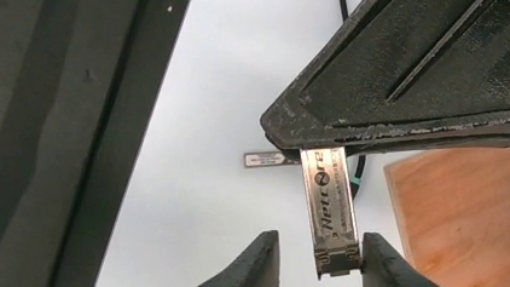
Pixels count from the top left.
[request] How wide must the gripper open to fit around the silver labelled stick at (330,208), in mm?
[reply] Looks like 14 mm.
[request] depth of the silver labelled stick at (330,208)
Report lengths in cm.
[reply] The camera is 14.7 cm from the silver labelled stick at (330,208).
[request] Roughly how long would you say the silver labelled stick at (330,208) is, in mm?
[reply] I'd put the silver labelled stick at (330,208) at 39 mm.
